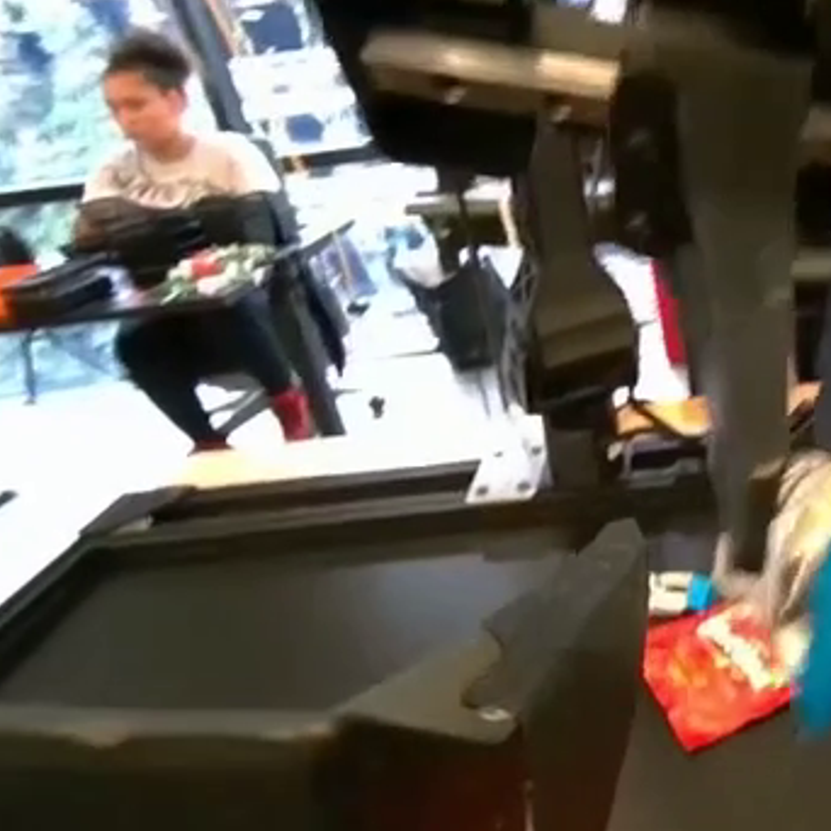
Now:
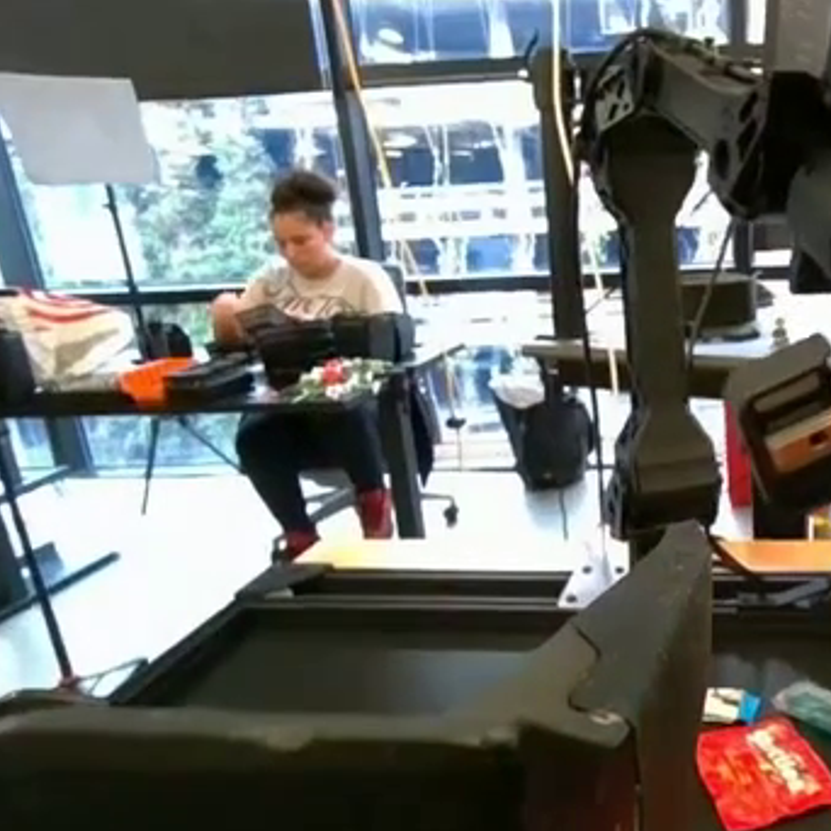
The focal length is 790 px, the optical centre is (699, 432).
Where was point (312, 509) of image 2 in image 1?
[221, 419]
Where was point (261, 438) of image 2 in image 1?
[143, 348]
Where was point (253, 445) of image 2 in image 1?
[137, 358]
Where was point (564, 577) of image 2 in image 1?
[472, 466]
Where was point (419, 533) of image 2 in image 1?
[338, 431]
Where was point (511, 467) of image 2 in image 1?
[433, 349]
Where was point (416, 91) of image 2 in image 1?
out of view
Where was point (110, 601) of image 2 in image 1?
[15, 541]
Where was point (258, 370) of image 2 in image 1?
[118, 271]
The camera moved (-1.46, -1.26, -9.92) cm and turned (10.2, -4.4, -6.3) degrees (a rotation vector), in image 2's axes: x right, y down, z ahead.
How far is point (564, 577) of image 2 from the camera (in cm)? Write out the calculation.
In image 1: (472, 466)
Lens distortion: small
Corrected for the turn = (472, 466) rotated by (-10.2, 4.4, 6.3) degrees = (522, 585)
Disparity in x = 522 - 564 = -42 px
Pixels from centre = 522 - 699 = -177 px
Depth = (focal length · move right - pixels from centre · move ahead) / disparity = (790 · (-1.46) - (-177) · (-9.92)) / (-42) = (-1153.4 - 1755.84) / (-42) = -2909.24 / (-42) = 69.3 cm
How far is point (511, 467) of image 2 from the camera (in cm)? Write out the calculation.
In image 1: (433, 349)
Lens distortion: small
Corrected for the turn = (433, 349) rotated by (-10.2, 4.4, 6.3) degrees = (503, 465)
Disparity in x = 503 - 511 = -8 px, too small to triangulate
Depth by eye ≈ 333.3 cm
